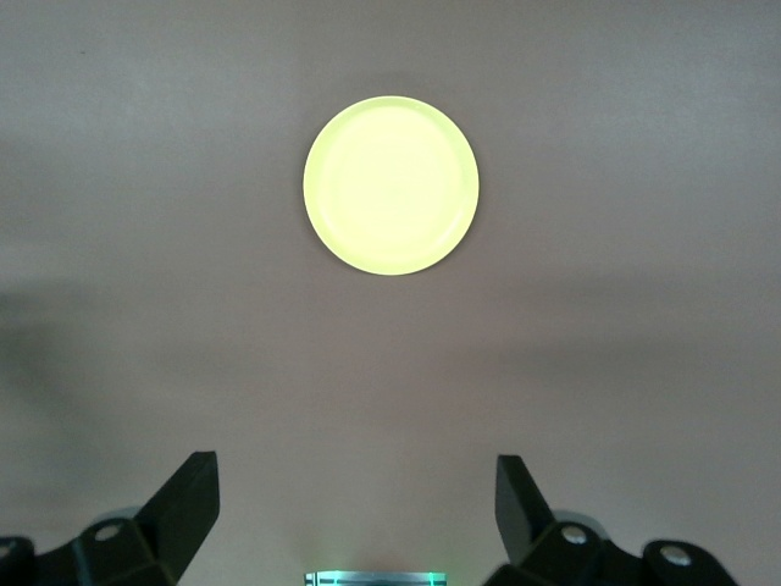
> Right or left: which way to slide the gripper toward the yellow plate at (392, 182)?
Right, no doubt.
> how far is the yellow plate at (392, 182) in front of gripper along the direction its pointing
Roughly 0.365 m.
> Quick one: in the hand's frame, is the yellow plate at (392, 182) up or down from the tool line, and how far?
The gripper should go 0.140 m up.
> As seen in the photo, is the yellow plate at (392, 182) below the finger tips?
No.
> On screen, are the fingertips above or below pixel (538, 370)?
The fingertips appear below pixel (538, 370) in the photo.
